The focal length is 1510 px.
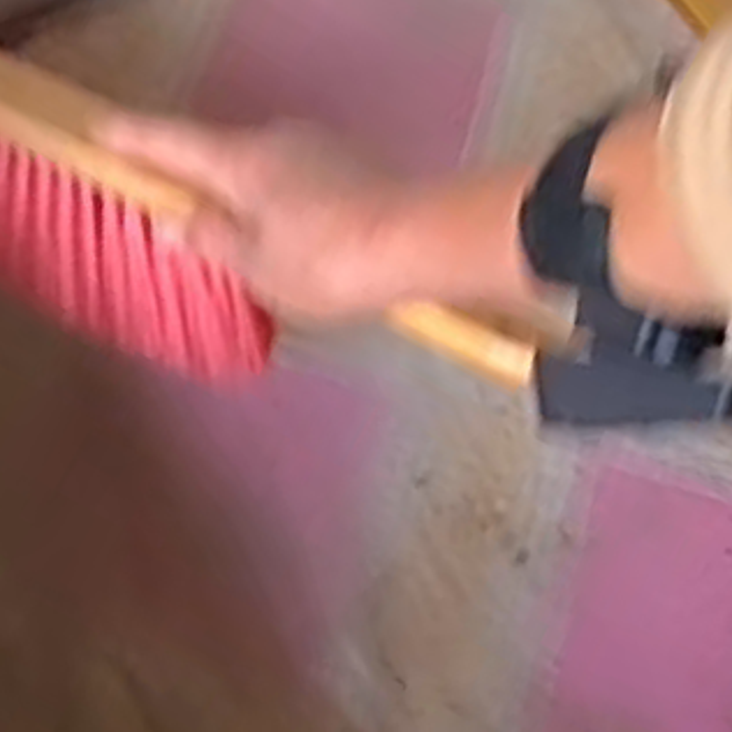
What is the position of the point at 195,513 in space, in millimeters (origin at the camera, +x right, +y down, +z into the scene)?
(-77, 66, 687)

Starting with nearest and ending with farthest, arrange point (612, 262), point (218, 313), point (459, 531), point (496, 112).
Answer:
1. point (612, 262)
2. point (218, 313)
3. point (459, 531)
4. point (496, 112)

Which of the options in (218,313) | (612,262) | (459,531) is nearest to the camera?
(612,262)

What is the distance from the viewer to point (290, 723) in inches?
25.33

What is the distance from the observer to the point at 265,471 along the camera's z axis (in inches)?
27.13

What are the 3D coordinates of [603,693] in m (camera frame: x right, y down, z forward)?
(0.102, 0.141, 0.650)

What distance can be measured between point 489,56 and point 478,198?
13.07 inches

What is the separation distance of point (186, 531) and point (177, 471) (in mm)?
29

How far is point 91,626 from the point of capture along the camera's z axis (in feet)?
2.186

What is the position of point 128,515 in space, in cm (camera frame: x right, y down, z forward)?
(-10.7, 6.7, 68.8)

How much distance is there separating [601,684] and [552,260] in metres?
0.267

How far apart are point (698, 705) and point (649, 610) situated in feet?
0.151

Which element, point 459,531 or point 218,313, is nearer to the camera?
point 218,313

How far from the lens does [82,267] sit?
623 mm

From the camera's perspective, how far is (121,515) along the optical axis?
0.688 meters

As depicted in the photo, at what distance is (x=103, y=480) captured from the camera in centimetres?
69.4

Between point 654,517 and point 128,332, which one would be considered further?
point 654,517

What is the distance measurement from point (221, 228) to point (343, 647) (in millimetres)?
199

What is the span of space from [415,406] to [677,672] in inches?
6.61

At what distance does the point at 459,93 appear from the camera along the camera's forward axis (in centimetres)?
80.9

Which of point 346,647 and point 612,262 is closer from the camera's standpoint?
point 612,262

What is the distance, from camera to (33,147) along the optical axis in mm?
620

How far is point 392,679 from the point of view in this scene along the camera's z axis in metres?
0.650
